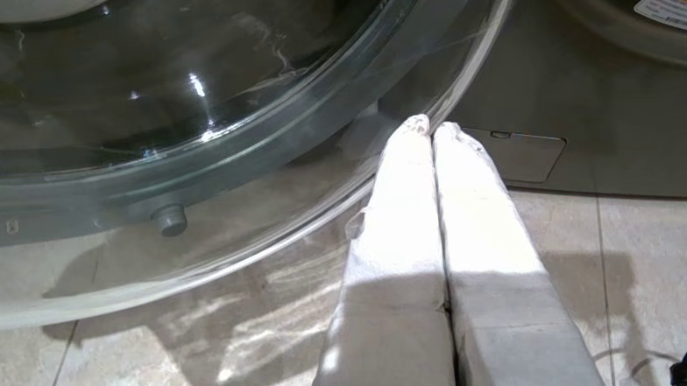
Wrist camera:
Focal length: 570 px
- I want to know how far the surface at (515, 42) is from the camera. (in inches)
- Somewhere near 21.4 in.
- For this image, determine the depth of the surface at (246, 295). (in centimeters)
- 74.9 cm.
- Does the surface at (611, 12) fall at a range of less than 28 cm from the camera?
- no
